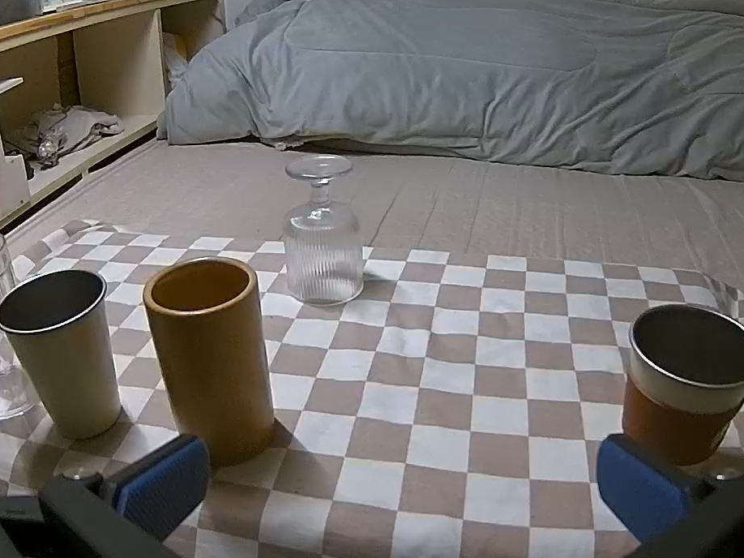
Query: If a tool sweeps the cream tumbler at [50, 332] leftward in the camera image, does the cream tumbler get closer to the brown wooden cup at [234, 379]?
Result: no
Query: A crop window is centered on the brown wooden cup. To re-center it on the cream tumbler, which way should it slide, right or left?
Result: left
